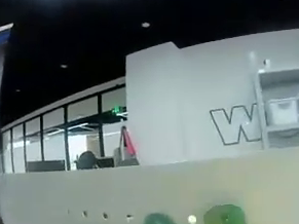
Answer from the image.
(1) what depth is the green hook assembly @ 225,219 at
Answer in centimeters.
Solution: 11.6 centimeters
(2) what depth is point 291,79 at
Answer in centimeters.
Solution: 195.4 centimeters
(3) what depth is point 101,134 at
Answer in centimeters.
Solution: 418.6 centimeters
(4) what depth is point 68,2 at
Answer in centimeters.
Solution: 208.9 centimeters
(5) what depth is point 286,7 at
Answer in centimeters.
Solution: 198.0 centimeters
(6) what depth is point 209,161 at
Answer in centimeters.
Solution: 12.6 centimeters
